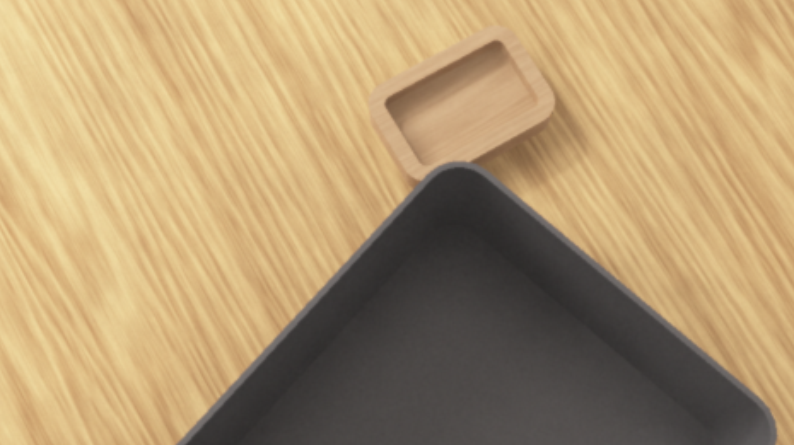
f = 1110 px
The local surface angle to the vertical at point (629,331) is 0°.
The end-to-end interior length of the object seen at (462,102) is 60 mm.
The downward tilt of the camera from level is 73°.
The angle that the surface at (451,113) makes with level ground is 0°.
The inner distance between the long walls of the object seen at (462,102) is 36 mm.
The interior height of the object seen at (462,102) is 8 mm.
